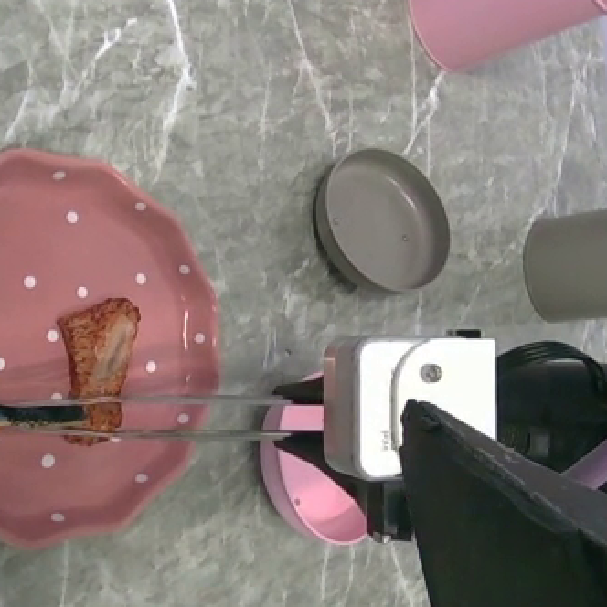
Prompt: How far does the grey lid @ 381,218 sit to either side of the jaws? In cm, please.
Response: I need to move sideways to line up with the grey lid @ 381,218, and the move is 12.2 centimeters to the right.

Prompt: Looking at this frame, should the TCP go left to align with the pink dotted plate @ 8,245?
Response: yes

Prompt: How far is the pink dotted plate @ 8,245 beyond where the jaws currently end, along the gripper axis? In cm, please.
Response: In the gripper's forward direction, the gap from the tips to the pink dotted plate @ 8,245 measures 17.7 centimeters.

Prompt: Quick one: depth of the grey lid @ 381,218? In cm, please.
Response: The grey lid @ 381,218 is at a depth of 54.2 centimeters.

